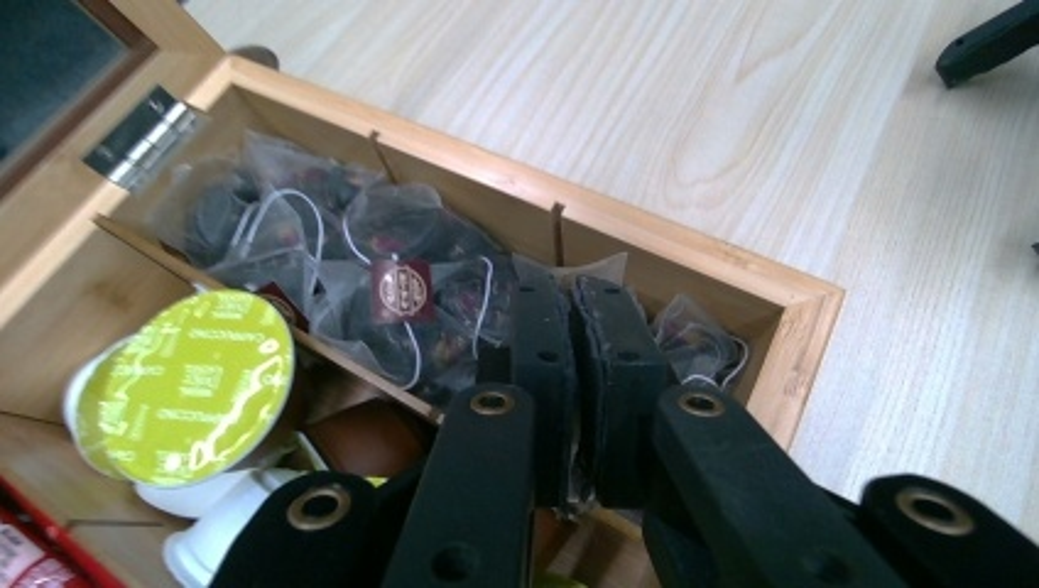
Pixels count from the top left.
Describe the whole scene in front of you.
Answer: An open wooden box with divided compartments sits on a pale wood-grain surface. One side holds translucent tea bags with white strings, and the other holds capsules, including one with a yellow-green lid. My black gripper reaches over the box, with its jaws close together near the tea bags.
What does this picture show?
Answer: It shows my black gripper over an open wooden box of tea bags and drink capsules on a light wood-grain surface.
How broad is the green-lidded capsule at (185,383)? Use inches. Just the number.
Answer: 2.3
